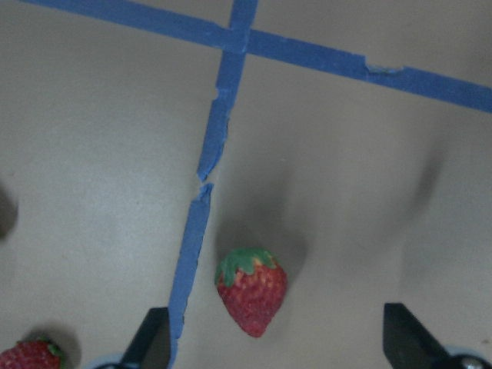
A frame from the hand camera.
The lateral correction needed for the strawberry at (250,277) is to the left.
